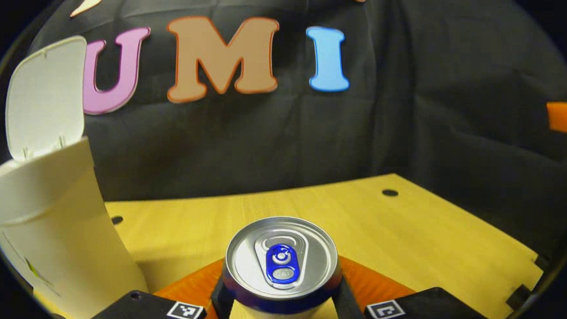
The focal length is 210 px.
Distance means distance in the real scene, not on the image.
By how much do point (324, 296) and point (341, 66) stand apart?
0.716 meters

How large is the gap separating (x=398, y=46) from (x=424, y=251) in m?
0.764

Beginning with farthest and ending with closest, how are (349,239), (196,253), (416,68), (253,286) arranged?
(416,68) → (349,239) → (196,253) → (253,286)

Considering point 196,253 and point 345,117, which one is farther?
point 345,117

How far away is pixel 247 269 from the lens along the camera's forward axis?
9.2cm

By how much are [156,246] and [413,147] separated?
905 mm

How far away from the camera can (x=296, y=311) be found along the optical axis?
7.9cm

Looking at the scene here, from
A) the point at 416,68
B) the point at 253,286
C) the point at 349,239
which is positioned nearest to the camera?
the point at 253,286

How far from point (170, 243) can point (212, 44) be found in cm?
61.3

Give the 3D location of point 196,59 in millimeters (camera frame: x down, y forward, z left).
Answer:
(-329, 489, 249)

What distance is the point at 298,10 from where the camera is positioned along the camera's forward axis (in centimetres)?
52.0

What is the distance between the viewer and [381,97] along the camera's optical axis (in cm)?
64.3

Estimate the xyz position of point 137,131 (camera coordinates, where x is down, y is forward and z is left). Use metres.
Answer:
(-0.100, 0.508, 0.448)

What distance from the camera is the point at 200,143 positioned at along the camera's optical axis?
1.950 ft

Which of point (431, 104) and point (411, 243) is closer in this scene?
point (411, 243)

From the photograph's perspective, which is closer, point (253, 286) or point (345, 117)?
point (253, 286)

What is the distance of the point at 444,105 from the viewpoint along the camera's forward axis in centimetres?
57.4

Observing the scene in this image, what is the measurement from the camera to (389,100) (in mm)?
642

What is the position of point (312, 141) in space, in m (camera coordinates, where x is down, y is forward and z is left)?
(-0.072, 0.696, -0.098)

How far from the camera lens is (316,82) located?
0.629 meters

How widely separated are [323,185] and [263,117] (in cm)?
34.1

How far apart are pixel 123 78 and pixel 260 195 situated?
2.022 ft

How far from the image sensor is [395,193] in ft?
2.042
